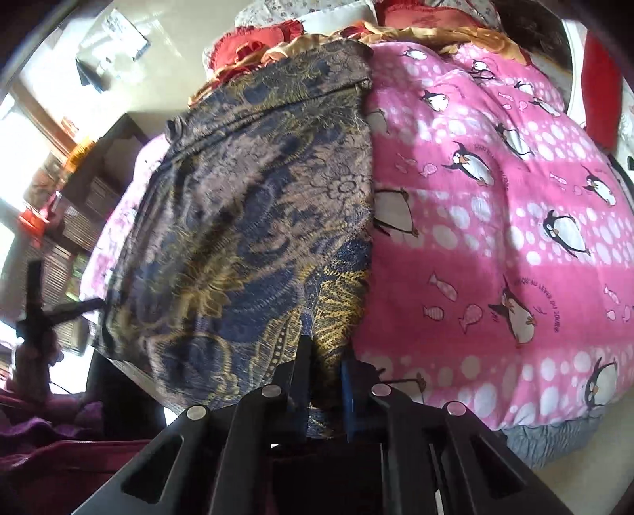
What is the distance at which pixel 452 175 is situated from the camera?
0.600 ft

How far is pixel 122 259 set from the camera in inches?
12.08

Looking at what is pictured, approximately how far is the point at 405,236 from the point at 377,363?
0.299ft

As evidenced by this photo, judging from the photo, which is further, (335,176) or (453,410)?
(335,176)

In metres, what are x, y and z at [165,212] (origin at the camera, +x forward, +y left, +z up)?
(0.302, 0.230, 0.102)

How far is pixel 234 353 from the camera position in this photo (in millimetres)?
171

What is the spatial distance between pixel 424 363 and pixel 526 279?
0.377ft

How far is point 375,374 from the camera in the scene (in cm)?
9.0

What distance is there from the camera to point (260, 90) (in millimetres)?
298

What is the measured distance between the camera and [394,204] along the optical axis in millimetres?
180

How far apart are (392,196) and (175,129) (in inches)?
19.53

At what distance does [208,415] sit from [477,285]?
171 mm

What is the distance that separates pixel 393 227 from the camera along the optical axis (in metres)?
0.172

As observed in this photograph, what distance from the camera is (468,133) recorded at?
7.34 inches

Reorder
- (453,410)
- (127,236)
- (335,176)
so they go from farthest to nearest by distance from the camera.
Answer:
(127,236) > (335,176) > (453,410)

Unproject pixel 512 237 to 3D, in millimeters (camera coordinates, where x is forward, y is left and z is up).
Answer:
(161, -167, 38)

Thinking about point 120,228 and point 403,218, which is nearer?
point 403,218

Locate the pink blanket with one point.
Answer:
(495, 221)
